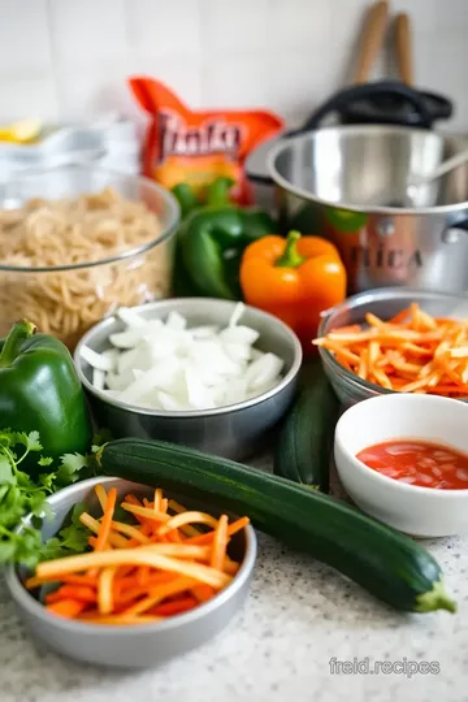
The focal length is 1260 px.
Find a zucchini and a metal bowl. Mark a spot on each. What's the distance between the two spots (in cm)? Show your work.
Zucchini: at (291, 519), depth ≈ 79.6 cm
Metal bowl: at (138, 636), depth ≈ 72.6 cm
Difference in the image plane ≈ 10.8 cm
Depth difference = 79.6 - 72.6 = 7.0 cm
Straight-line distance = √(difference in the image plane² + depth difference²) = √(10.8² + 7.0²) = 12.9 cm
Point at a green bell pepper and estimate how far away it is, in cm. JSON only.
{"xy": [216, 245], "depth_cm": 106.2}
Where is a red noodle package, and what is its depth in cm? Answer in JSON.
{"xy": [198, 139], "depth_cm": 117.1}
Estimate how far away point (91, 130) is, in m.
1.144
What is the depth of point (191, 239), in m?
1.053
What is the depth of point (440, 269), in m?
1.020
